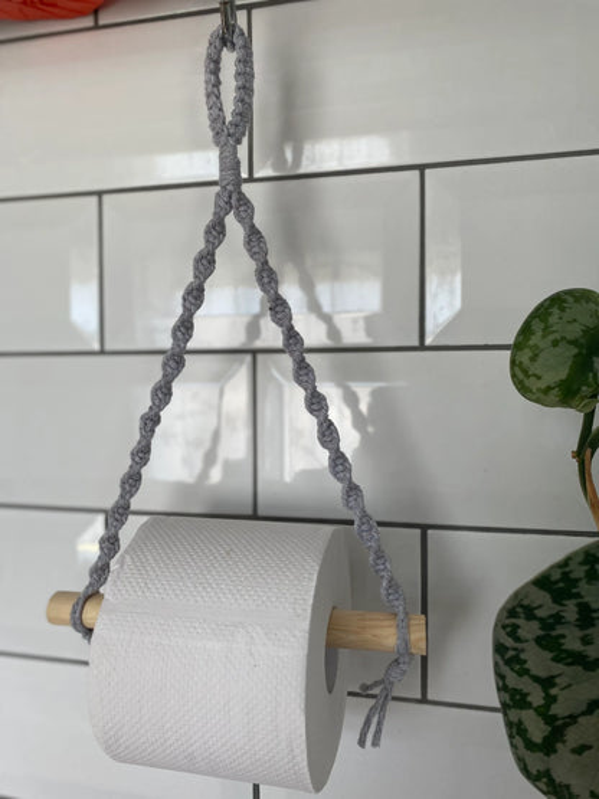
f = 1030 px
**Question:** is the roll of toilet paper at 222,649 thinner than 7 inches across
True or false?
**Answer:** True

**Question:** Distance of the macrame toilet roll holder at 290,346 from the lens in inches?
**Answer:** 18.3 inches

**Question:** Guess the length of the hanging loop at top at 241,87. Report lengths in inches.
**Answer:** 2.1 inches

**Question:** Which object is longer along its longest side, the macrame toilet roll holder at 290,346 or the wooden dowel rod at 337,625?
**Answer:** The macrame toilet roll holder

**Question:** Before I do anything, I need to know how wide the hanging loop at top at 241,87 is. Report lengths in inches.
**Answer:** 0.8 inches

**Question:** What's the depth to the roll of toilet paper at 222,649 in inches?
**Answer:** 17.1 inches

